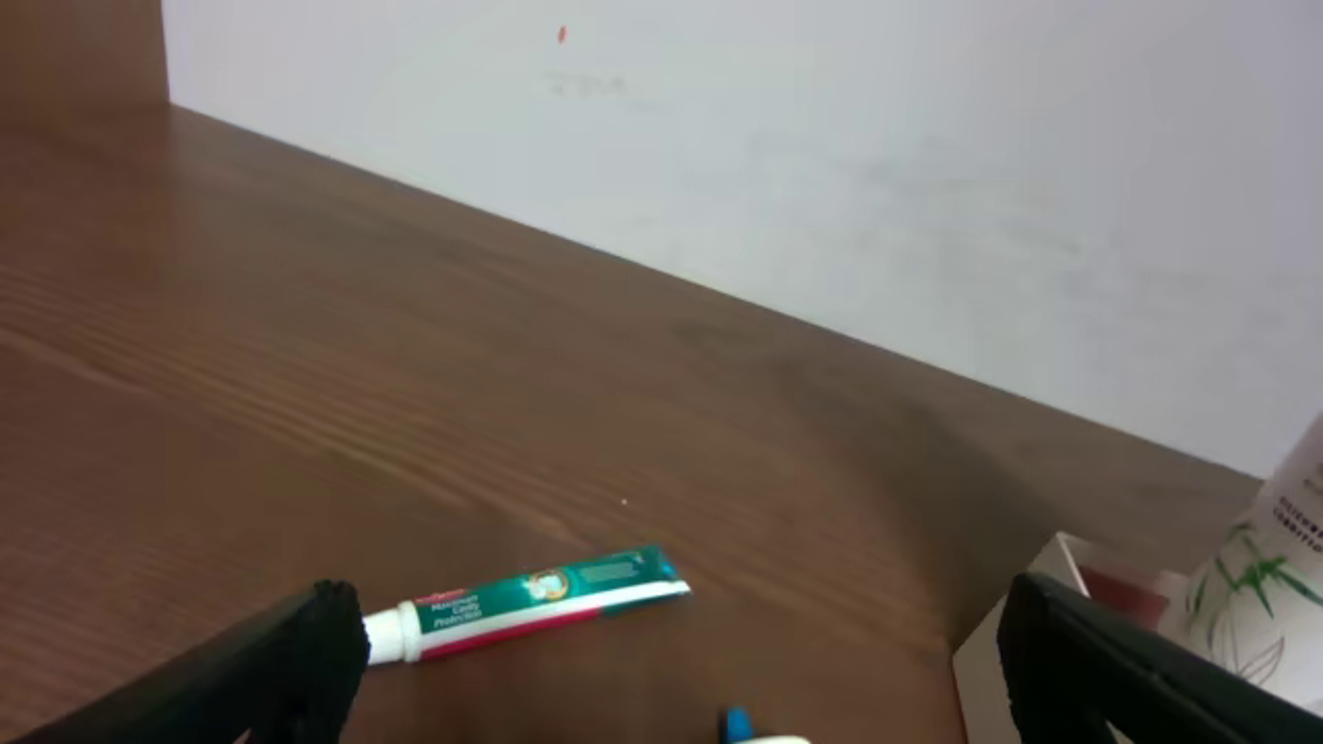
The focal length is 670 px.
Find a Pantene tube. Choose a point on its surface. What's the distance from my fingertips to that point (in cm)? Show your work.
Where the fingertips would meet: at (659, 611), depth ≈ 9.5 cm
Pantene tube: at (443, 623), depth ≈ 24.8 cm
Ahead = object depth - fingertip depth = 24.8 - 9.5 = 15.3 cm
Right of the fingertips ≈ -8.2 cm
Down from the fingertips ≈ 5.9 cm
Total distance = sqrt(ahead^2 + right^2 + down^2) = sqrt(15.3^2 + (-8.2)^2 + 5.9^2) = 18.3 cm
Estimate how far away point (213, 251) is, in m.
0.438
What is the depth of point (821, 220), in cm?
56.3
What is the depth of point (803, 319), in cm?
61.3
